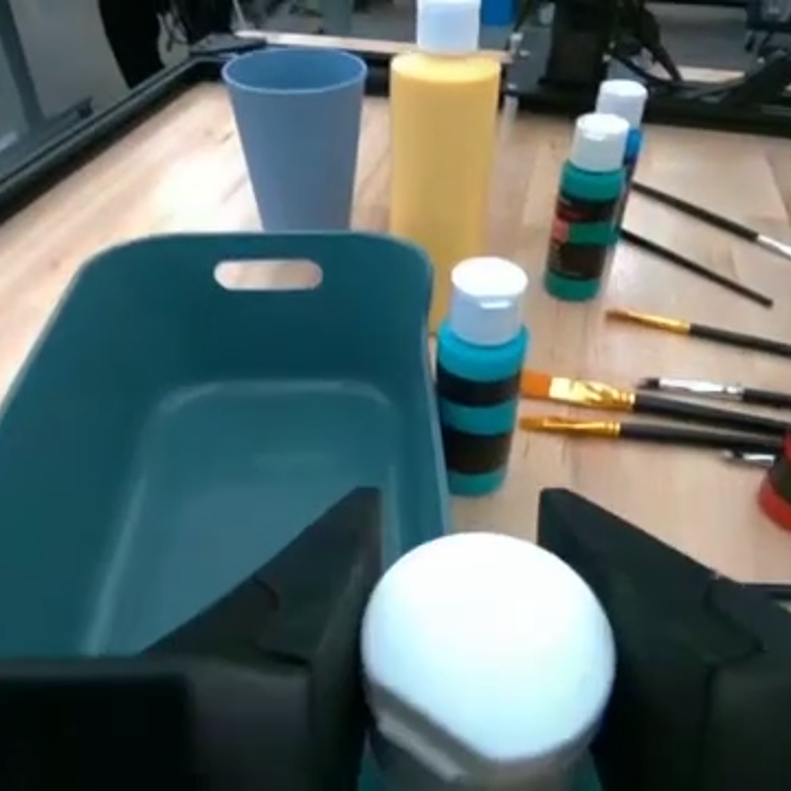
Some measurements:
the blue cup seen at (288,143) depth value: 39.3 centimetres
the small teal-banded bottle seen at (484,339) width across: 3.0 centimetres
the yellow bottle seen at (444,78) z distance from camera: 30.3 centimetres
